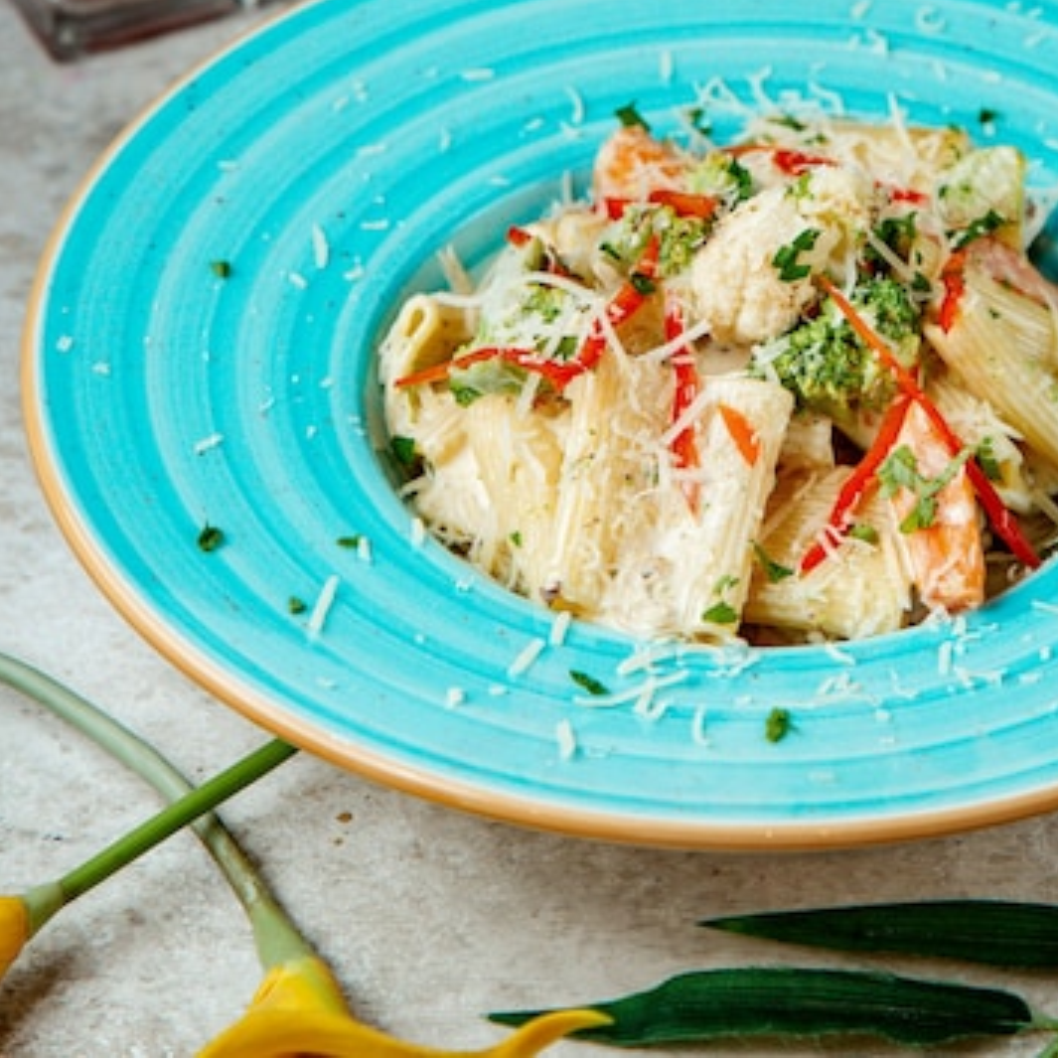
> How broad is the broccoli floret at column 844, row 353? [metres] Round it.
Somewhere near 0.03 metres.
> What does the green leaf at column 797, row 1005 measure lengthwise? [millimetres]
Approximately 96 millimetres.
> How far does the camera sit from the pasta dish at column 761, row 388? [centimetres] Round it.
Depth: 85 centimetres.
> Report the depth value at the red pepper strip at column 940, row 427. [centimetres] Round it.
86 centimetres.
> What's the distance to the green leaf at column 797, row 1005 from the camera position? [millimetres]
Estimated at 809 millimetres.
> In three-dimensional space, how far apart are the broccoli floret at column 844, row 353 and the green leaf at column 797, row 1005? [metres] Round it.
0.13 metres or so.
